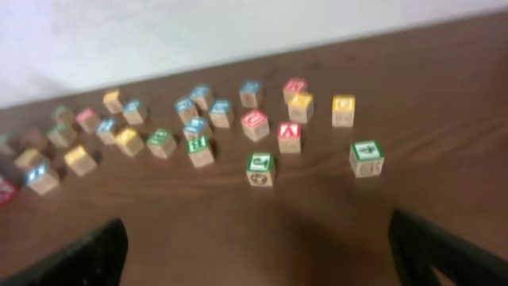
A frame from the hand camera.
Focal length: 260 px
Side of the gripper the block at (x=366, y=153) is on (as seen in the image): right
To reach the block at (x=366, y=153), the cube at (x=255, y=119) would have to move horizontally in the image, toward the right.
